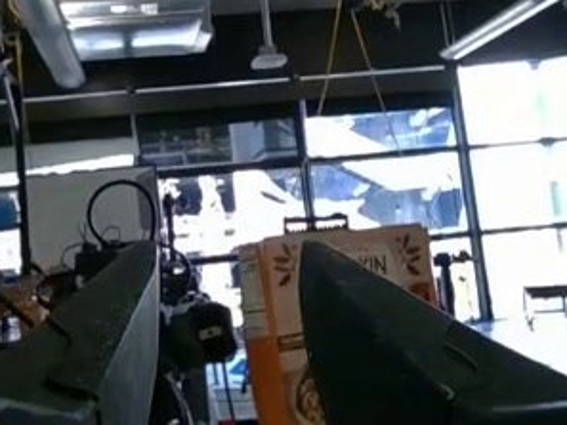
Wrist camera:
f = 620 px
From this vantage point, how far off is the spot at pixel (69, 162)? 479.3cm
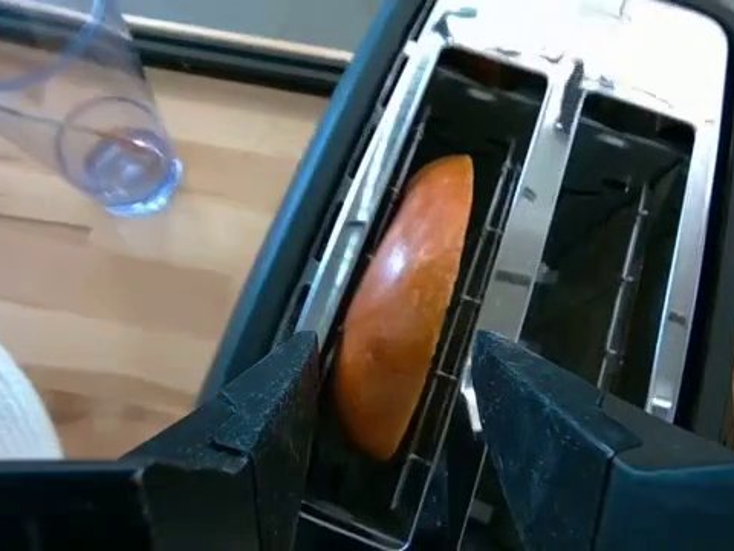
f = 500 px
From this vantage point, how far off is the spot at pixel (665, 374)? 13.0cm
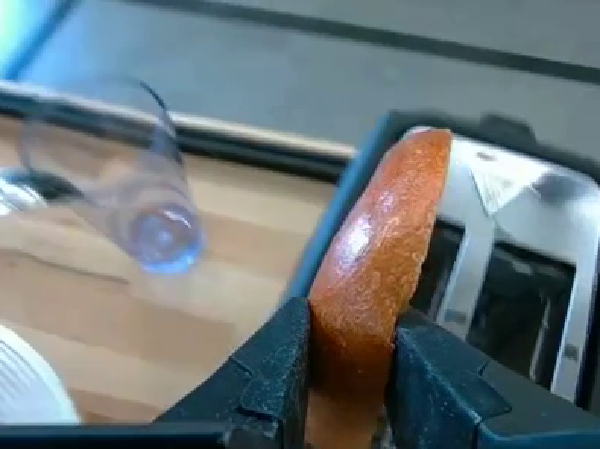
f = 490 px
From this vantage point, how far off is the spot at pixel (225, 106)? 156.2cm
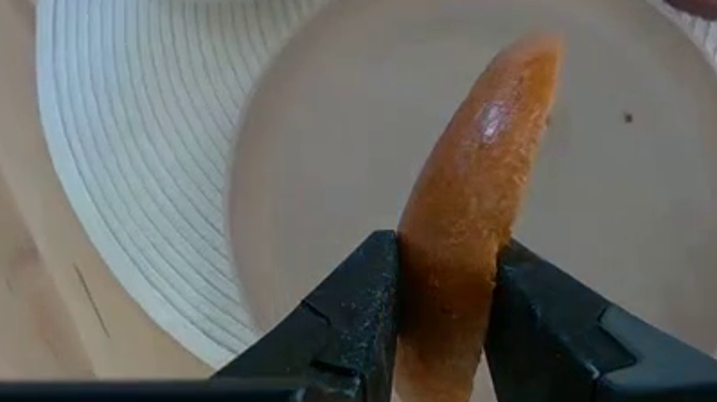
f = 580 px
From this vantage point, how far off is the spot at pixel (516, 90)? 9.7cm
